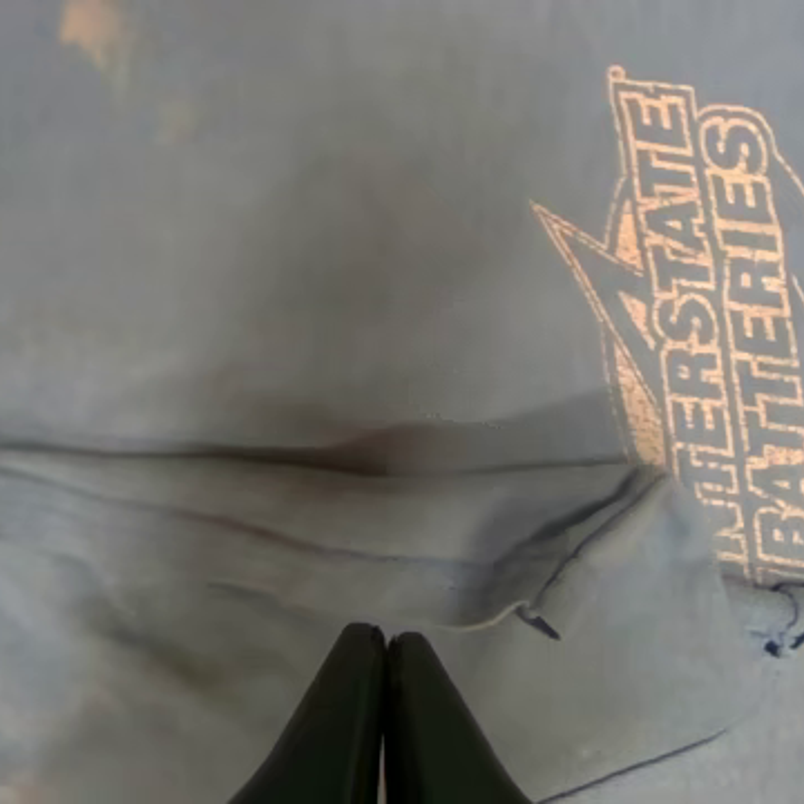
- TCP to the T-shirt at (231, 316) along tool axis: 0.092 m
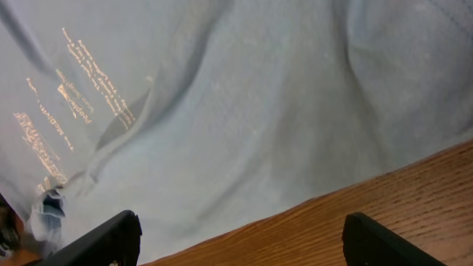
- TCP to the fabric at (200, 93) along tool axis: 0.118 m
